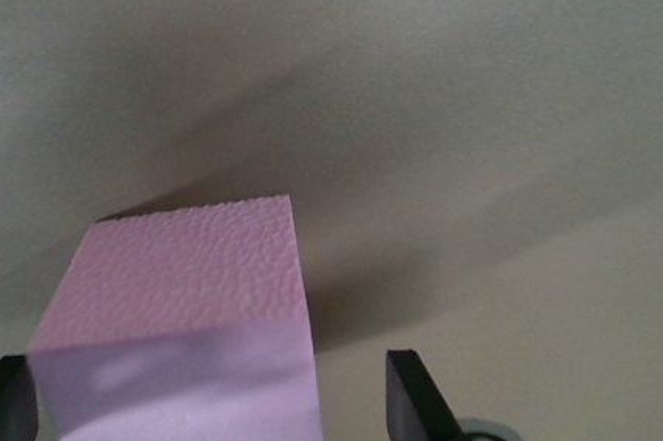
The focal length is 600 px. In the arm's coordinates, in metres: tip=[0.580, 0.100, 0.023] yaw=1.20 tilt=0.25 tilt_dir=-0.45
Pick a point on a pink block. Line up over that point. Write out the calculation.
Pink block: pixel (171, 352)
Going straight down, the gripper lands at: (212, 360)
Offset right in the image ≈ -0.006 m
Offset up in the image ≈ 0.031 m
Image right, in the arm's axes = (cos(yaw), sin(yaw)) = (cos(1.20), sin(1.20)) = (0.362, 0.932)
Image up, in the arm's axes = (-sin(yaw), cos(yaw)) = (-0.932, 0.362)
Move = offset right × image right + offset up × image up = -0.006 × (0.362, 0.932) + 0.031 × (-0.932, 0.362) = (-0.031, 0.006) m
New position = tip + move = (0.580, 0.100) + (-0.031, 0.006) = (0.549, 0.106) m
Length of the move = √((-0.031)² + 0.006²) = 0.032 m
Already lined up (within 0.02 m)? 0.032 ≥ 0.02, so no
